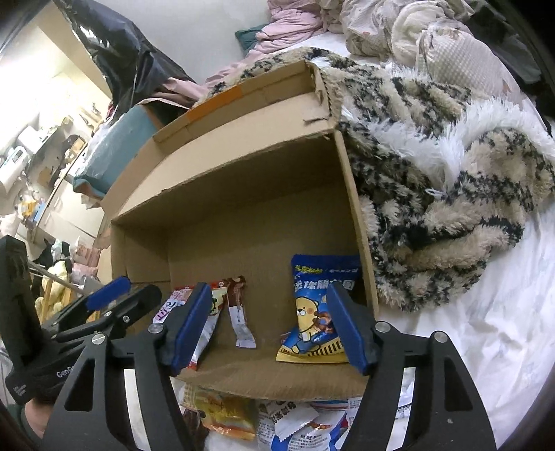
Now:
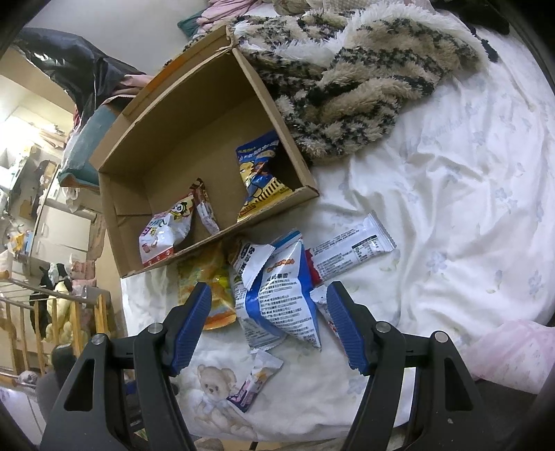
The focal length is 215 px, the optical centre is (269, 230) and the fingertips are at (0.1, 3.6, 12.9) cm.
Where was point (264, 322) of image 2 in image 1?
out of view
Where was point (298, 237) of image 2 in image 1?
[344, 406]
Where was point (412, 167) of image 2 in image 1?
[472, 330]
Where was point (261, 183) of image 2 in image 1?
[321, 340]
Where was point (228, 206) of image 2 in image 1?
[268, 322]
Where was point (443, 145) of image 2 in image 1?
[508, 311]
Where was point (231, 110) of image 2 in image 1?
[296, 195]
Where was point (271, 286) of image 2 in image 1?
[304, 443]
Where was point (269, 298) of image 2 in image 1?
[299, 450]
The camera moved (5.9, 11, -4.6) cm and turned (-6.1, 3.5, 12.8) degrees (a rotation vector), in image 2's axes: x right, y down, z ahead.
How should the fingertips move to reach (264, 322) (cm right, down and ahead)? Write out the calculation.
In image 1: out of view, so can't triangulate
Estimated depth ≈ 17.9 cm
Right of the camera ≈ -0.4 cm
Down from the camera ≈ 8.2 cm
From the fingertips = (right, down, depth) − fingertips = (-0.4, 8.2, 17.9) − (0.1, 3.6, 12.9) = (-0.5, 4.6, 5.0) cm
If I closed now, would that point be between the fingertips? no
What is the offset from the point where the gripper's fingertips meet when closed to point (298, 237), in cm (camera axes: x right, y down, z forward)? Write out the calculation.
In image 1: (344, 406)
Lens distortion: too large to triangulate
Estimated depth ≈ 19.0 cm
Right of the camera = (x − centre x) × depth ÷ focal length = (298 − 269) × 19.0 ÷ 215 = 2.6 cm
Down from the camera = (y − centre y) × depth ÷ focal length = (237 − 230) × 19.0 ÷ 215 = 0.6 cm
From the fingertips = (right, down, depth) − fingertips = (2.6, 0.6, 19.0) − (0.1, 3.6, 12.9) = (2.5, -3.0, 6.1) cm
If I closed now, would that point be between the fingertips? no
